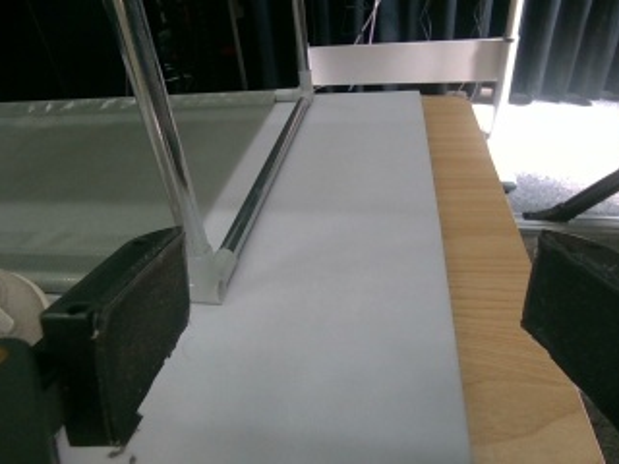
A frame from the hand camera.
Need depth of pixel (41, 68) from the camera. Report lengths in centimeters.
131.7 cm

which one is more distant pixel (207, 62) or pixel (267, 144)
pixel (207, 62)

Does pixel (492, 294) lie beyond 15 cm of the camera?
yep

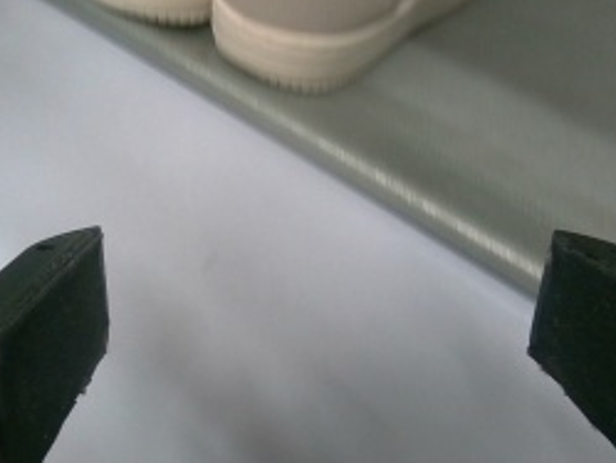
Need depth of pixel (510, 58) from the camera. Report lengths in centimeters.
21.9 cm

which one is more distant pixel (75, 340) or pixel (451, 333)
pixel (451, 333)

Does pixel (216, 288) lie beyond 30 cm of the camera?
nope

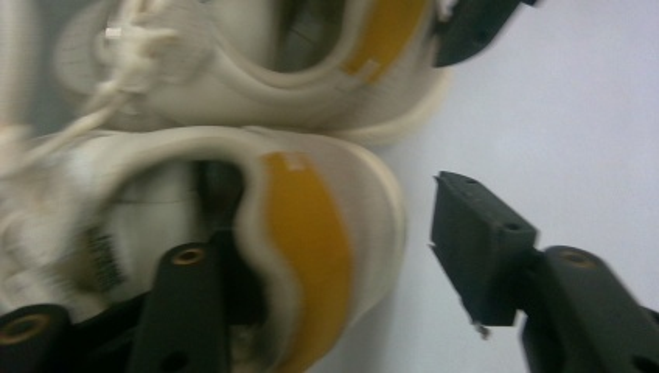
Need depth of pixel (417, 350) from the camera. Report lengths in centimeters.
13.4 cm

which one is more distant pixel (557, 44) or pixel (101, 201)
pixel (557, 44)

Does pixel (201, 156) lie beyond 11 cm of the camera?
nope

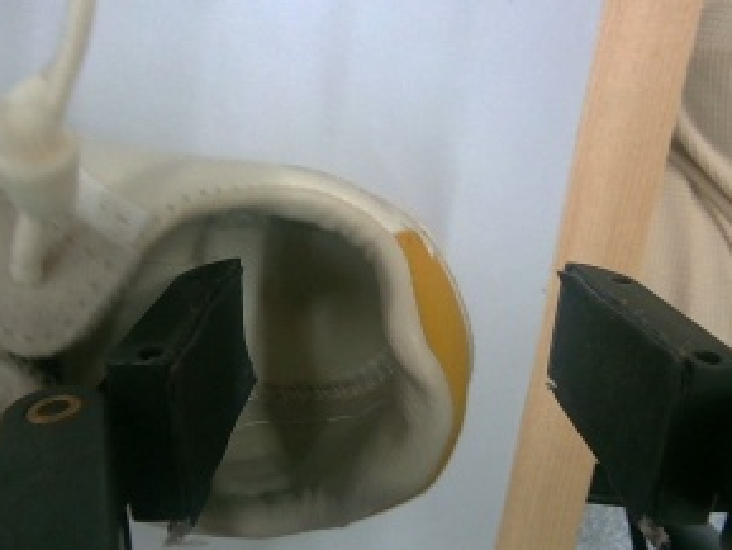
Need depth of pixel (269, 495) from the camera. Report lengths in centimeters.
10.5 cm

which one is more distant pixel (659, 69) or pixel (165, 183)
pixel (659, 69)

Does pixel (606, 231) lie beyond 10 cm of the camera?
yep

